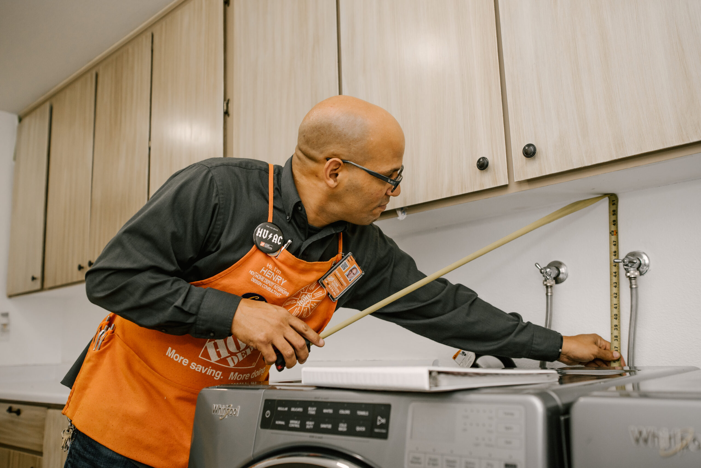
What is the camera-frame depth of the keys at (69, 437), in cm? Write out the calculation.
Opposite edges: (69, 419), (65, 452)
Real size parallel to the image plane ≈ 6.0 cm
Size in the image = sqrt((69 - 65)^2 + (452 - 419)^2) = 33 px
Focal length ≈ 510 px
Distance = focal length * real size / size in the image = 510 * 6.0 / 33 = 92.7 cm
